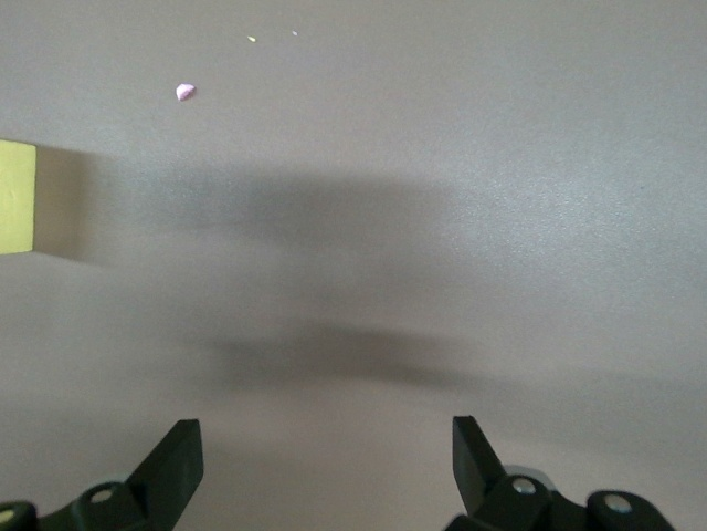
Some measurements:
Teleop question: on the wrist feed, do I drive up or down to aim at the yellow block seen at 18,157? Up.
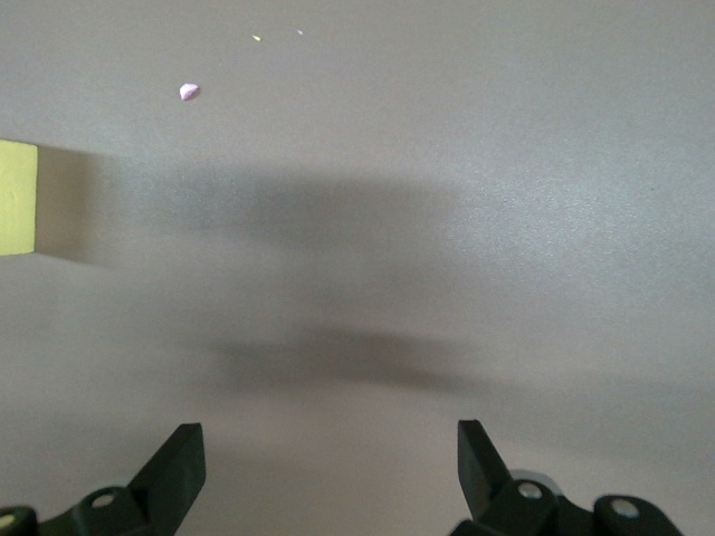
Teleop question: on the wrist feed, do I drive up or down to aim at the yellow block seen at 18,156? Up.
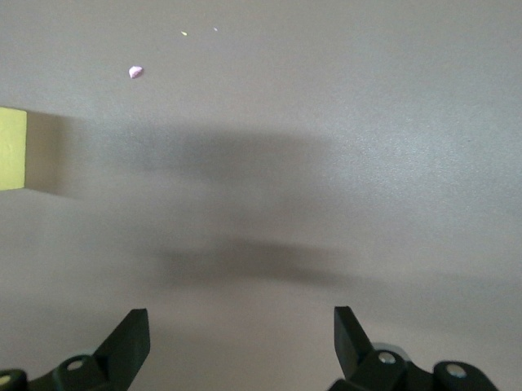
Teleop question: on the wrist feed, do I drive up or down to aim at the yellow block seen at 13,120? Up.
